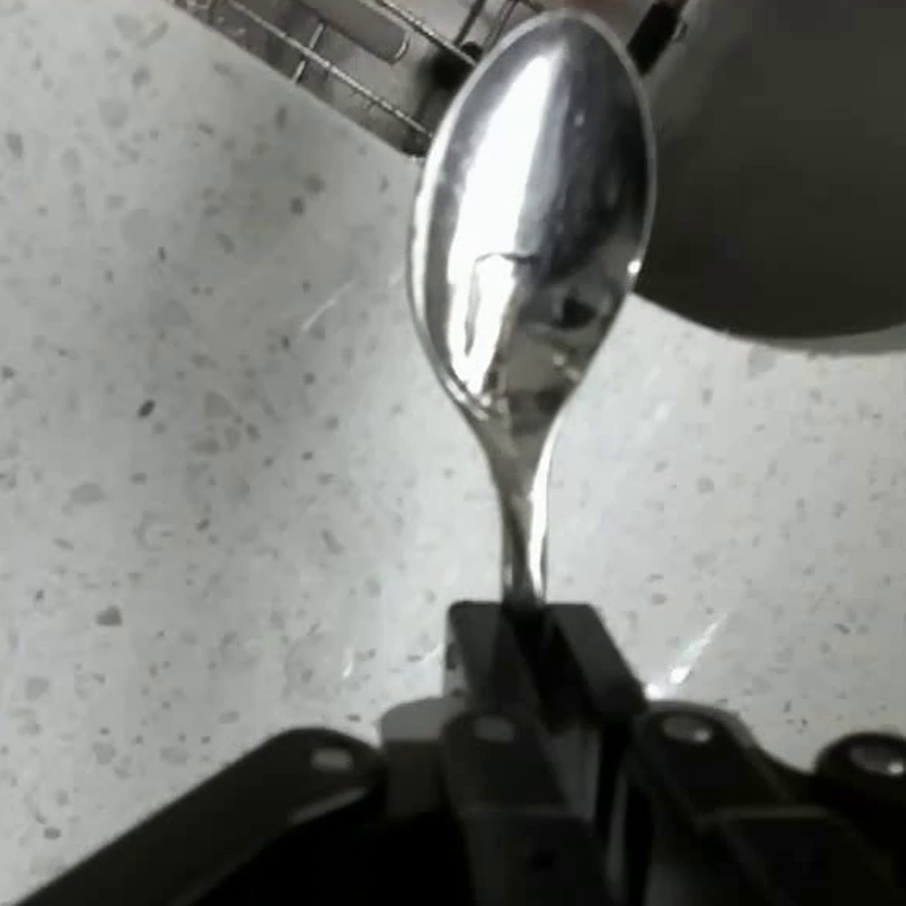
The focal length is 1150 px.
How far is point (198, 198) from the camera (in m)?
0.171
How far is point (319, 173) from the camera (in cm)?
17.4
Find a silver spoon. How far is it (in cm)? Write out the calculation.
Pixel: (534, 186)
Edge pixels: (408, 269), (607, 326)
Size in pixels = sqrt((607 - 408)^2 + (326 - 269)^2) = 207 px
Physical size ≈ 2.9 cm
Distance from the camera = focal length * physical size / size in pixels = 1150 * 2.9 / 207 = 16.1 cm
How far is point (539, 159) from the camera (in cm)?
15.2
